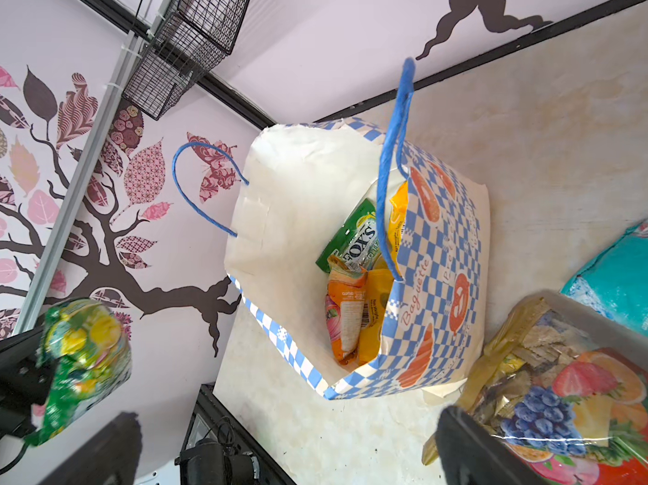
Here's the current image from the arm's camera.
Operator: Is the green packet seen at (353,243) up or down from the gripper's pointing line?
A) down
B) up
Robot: A
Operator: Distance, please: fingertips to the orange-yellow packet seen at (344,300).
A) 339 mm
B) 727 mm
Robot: A
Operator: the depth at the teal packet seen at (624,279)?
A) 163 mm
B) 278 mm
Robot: B
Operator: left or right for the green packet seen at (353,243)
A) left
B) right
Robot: B
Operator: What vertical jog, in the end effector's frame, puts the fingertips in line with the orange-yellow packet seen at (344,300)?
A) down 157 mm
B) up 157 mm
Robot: A
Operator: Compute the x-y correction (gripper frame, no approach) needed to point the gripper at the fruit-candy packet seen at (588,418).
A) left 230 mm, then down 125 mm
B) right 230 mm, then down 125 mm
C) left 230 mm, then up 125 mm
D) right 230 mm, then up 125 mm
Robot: B
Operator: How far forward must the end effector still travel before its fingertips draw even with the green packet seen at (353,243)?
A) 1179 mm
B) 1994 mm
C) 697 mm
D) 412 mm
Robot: D
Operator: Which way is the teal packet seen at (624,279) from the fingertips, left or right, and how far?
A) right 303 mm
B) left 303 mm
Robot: A
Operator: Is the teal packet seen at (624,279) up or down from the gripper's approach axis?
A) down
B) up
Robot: A
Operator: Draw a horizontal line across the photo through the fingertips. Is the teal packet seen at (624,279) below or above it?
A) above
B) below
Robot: A
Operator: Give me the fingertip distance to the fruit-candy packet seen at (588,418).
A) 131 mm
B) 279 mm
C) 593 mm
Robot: B
